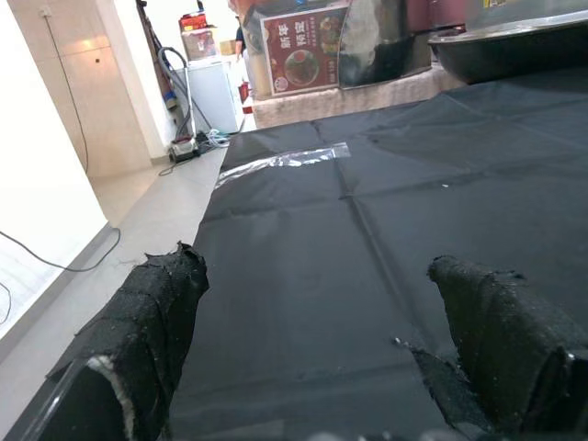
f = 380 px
What distance separates the surface at (135,404) from the camera?
[1] 0.8 inches
[2] 1.4 inches
[3] 2.6 inches
Answer: 3
So how far away from us is the surface at (343,237) in this picture?
[1] 10.9 inches
[2] 17.5 inches
Answer: 1
How far apart, point to point, are the surface at (414,49) and the surface at (135,404)?
[1] 42.2 inches
[2] 25.7 inches
Answer: 1
Taking depth into account, what's the distance between the surface at (523,15) and the surface at (343,237)?
[1] 7.9 inches
[2] 13.7 inches
[3] 23.9 inches
[4] 41.5 inches
Answer: 3
Could you check if the surface at (465,265) is closer to the camera than 1 inch?
[1] No
[2] Yes
Answer: 1
Please give distance of the surface at (356,79) from the surface at (135,280).
[1] 17.3 inches
[2] 8.0 inches
[3] 80.5 inches
[4] 37.3 inches
Answer: 4
How far into the scene is the surface at (356,79), counting from the camera?
[1] 15.2 inches
[2] 36.8 inches
[3] 57.3 inches
[4] 23.7 inches
Answer: 2
What depth would a depth sensor at the camera report for the surface at (414,49)?
[1] 38.1 inches
[2] 20.9 inches
Answer: 1
